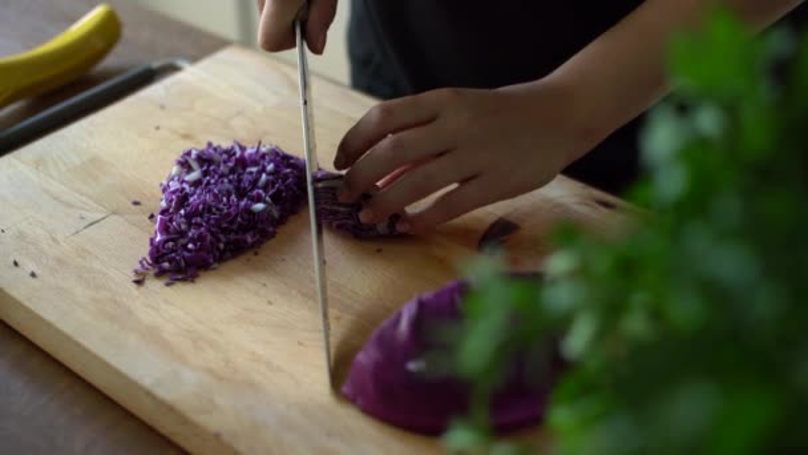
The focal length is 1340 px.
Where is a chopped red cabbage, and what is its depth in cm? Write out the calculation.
Location: (427, 394)
Edges: (355, 359), (549, 394)
Apparent size = sqrt((549 - 355)^2 + (394 - 359)^2) = 197 px
Real size: about 9.9 cm
Depth = focal length * real size / apparent size = 1340 * 9.9 / 197 = 67.3 cm
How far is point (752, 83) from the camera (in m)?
0.458
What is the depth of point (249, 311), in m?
0.740
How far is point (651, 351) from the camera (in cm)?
45.4
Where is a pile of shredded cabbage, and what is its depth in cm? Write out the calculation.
Location: (221, 206)
Edges: (134, 270), (297, 157)
Apparent size = sqrt((297 - 134)^2 + (270 - 157)^2) = 198 px
Real size: about 11.7 cm
Depth = focal length * real size / apparent size = 1340 * 11.7 / 198 = 79.2 cm
